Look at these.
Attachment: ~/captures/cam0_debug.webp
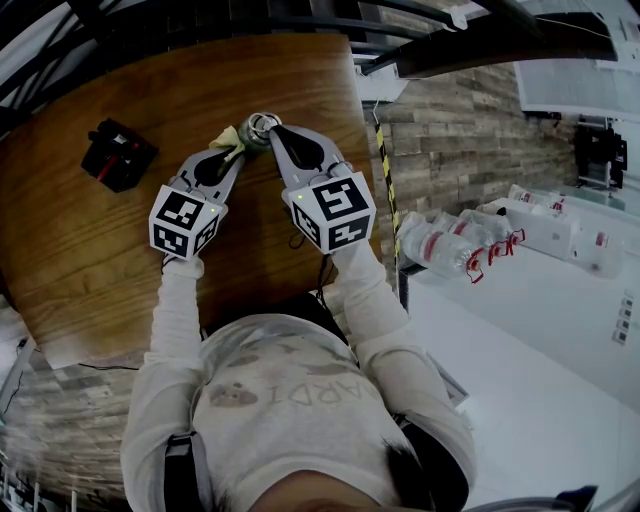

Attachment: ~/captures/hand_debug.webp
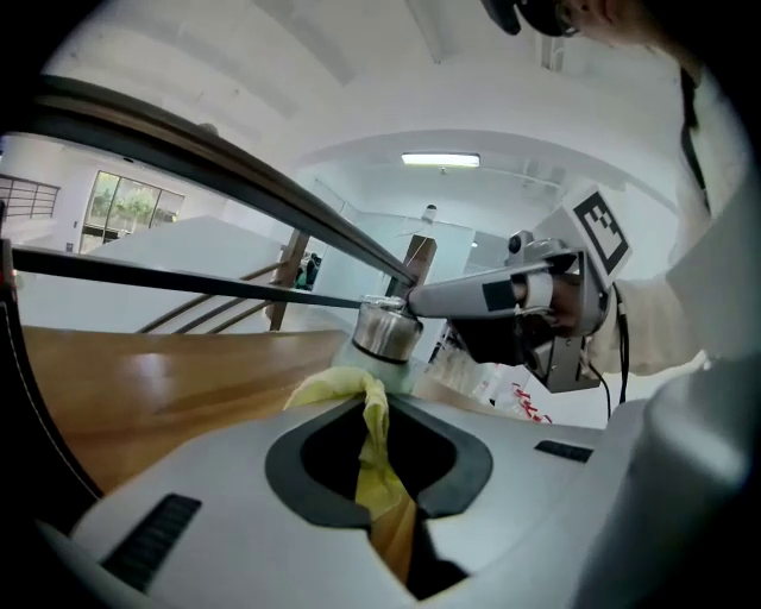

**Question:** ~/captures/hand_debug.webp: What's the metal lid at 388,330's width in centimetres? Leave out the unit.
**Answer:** 5

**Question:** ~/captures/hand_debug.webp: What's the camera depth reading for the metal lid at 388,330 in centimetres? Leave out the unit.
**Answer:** 13

